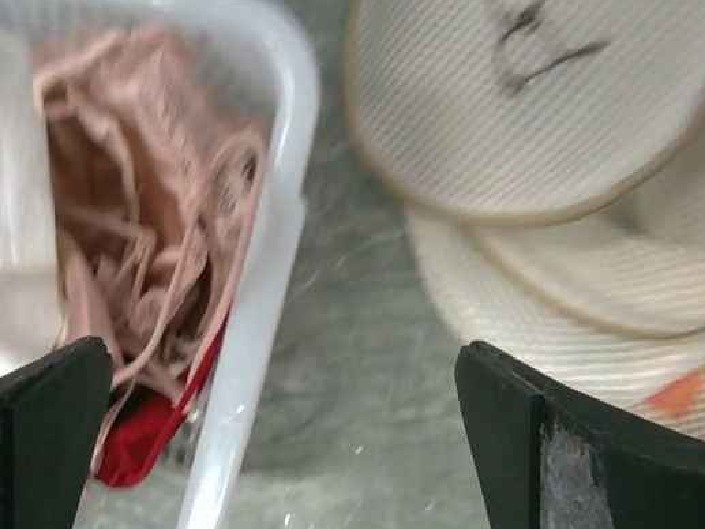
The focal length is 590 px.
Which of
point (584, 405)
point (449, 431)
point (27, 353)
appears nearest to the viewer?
point (584, 405)

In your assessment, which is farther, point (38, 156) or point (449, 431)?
point (449, 431)

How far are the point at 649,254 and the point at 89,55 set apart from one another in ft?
0.760

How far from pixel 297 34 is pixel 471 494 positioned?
0.221 meters

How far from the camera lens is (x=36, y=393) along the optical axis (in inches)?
4.07

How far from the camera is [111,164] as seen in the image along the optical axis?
0.260m

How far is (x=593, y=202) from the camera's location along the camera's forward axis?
0.230m

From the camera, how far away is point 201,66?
0.216 m

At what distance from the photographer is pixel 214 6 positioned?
198 mm

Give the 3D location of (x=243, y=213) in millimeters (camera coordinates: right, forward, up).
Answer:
(-40, 214, 19)

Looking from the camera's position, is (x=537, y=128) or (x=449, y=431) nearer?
(x=537, y=128)

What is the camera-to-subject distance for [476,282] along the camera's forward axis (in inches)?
10.28

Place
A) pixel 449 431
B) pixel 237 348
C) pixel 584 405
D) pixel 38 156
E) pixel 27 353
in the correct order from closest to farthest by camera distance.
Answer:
pixel 584 405 < pixel 237 348 < pixel 27 353 < pixel 38 156 < pixel 449 431

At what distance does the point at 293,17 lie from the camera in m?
0.302

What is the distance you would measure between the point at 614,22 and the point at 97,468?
0.273m

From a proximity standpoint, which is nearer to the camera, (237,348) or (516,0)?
(237,348)

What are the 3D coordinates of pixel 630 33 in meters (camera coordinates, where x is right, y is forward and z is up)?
(0.103, 0.230, 0.086)

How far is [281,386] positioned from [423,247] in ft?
0.344

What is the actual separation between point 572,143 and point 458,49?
2.48 inches

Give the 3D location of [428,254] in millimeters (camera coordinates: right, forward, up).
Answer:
(34, 272, 4)

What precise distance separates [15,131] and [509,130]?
8.04 inches

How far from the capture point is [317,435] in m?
0.303

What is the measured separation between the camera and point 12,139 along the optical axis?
236 millimetres
